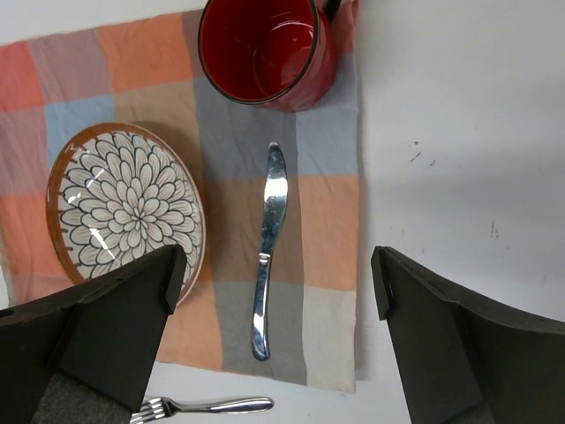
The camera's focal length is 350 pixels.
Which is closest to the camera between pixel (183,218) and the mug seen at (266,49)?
the mug seen at (266,49)

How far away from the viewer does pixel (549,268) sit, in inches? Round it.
approximately 11 inches

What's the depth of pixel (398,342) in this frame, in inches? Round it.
approximately 5 inches

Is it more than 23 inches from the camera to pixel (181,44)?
no

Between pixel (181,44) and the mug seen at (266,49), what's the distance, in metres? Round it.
approximately 0.09 metres

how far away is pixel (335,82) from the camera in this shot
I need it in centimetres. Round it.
approximately 30 centimetres

